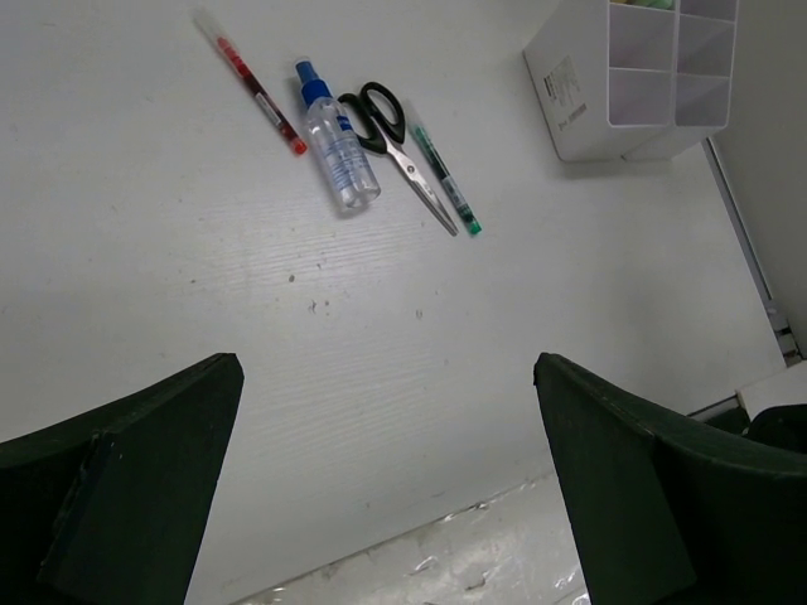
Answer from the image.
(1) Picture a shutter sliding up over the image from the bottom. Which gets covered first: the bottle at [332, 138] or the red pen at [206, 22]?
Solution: the bottle
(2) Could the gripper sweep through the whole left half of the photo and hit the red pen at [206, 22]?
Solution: yes
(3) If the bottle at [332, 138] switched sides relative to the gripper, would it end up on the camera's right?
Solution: yes
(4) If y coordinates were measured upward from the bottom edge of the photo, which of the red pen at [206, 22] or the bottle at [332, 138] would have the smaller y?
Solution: the bottle
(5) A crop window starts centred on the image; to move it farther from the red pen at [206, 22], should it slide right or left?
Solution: right
